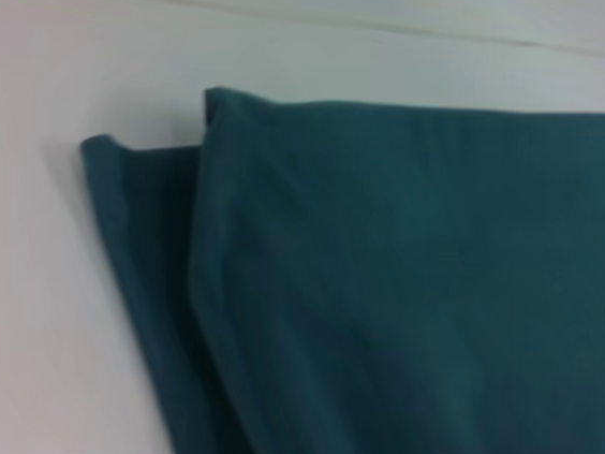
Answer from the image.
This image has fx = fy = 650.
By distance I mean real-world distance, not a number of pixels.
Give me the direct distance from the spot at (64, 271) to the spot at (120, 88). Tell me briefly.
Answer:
Estimated: 10.2 cm.
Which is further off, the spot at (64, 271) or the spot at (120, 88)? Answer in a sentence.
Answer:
The spot at (120, 88) lies farther out.
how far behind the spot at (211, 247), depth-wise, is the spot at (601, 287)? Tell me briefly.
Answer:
Close to 10.1 cm.
